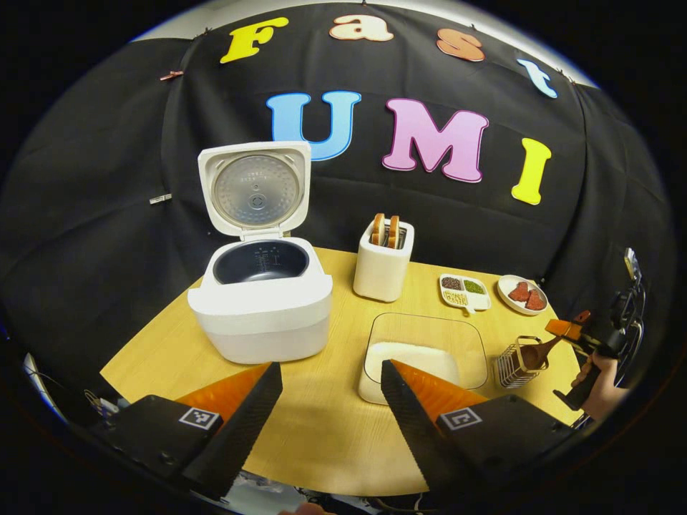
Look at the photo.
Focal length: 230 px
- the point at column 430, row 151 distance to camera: 25.2 inches
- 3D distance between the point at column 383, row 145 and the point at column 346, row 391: 30.2 inches
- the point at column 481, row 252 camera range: 30.8 inches
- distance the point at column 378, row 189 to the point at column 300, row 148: 15.0 inches
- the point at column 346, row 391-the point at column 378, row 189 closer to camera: The point at column 346, row 391
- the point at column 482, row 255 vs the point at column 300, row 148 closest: The point at column 300, row 148
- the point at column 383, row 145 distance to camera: 26.0 inches
